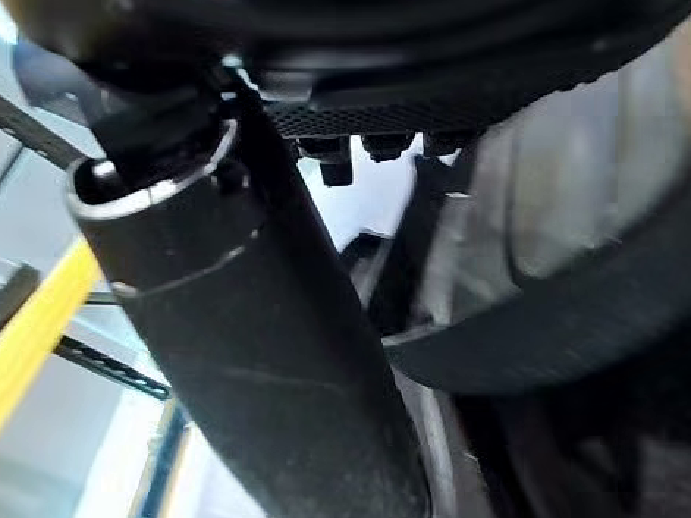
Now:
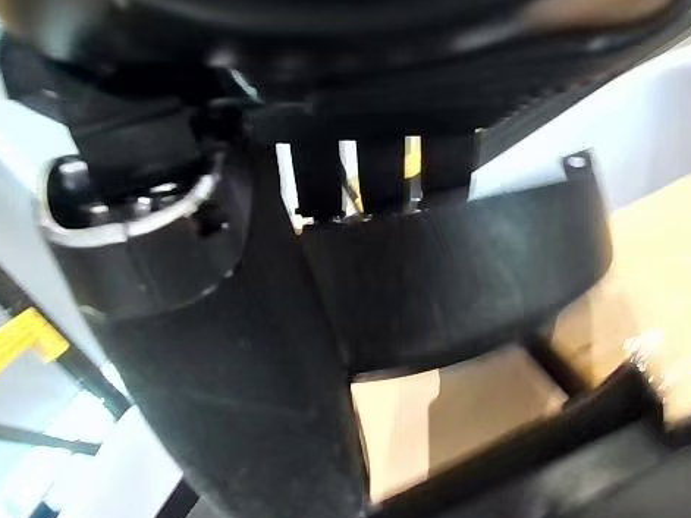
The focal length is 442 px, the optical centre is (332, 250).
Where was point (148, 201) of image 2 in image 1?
moved
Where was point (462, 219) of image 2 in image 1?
moved
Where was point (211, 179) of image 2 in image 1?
moved
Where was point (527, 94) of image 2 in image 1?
on the gripper
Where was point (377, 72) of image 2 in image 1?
on the gripper
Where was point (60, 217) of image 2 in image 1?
on the gripper
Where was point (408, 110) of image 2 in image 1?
on the gripper
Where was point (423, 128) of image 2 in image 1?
on the gripper
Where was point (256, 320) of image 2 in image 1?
moved
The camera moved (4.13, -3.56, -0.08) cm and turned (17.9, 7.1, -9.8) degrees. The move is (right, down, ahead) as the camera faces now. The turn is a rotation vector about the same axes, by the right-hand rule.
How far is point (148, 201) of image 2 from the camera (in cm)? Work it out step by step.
Same point in image 1: it moved, so can't triangulate
Depth ~ 6.7 cm
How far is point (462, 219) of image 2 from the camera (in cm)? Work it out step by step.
Same point in image 1: it moved, so can't triangulate
Depth ~ 9.7 cm
